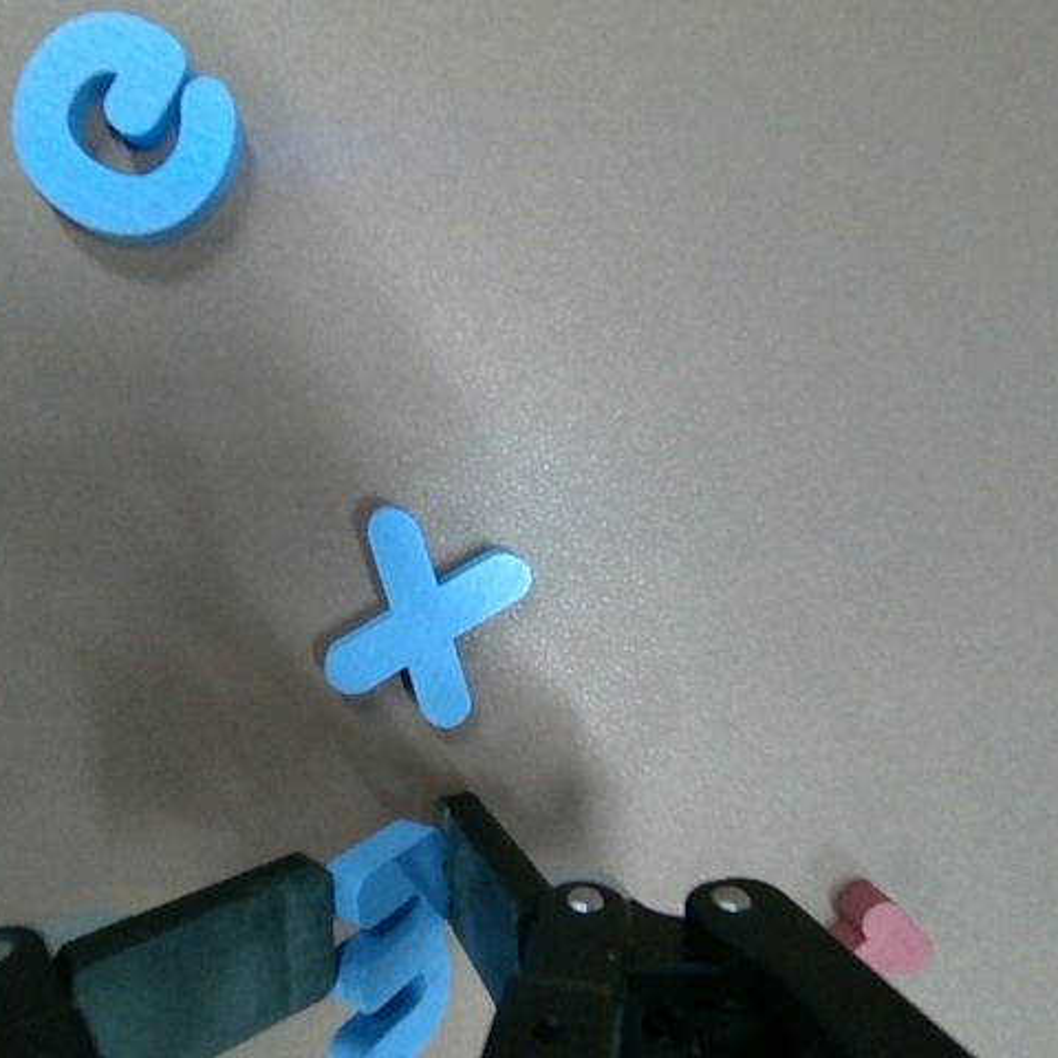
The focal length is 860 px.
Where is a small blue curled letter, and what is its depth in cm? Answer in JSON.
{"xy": [117, 60], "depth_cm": 12.5}
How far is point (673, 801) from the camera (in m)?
0.155
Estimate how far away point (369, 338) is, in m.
0.141
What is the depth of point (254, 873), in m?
0.129
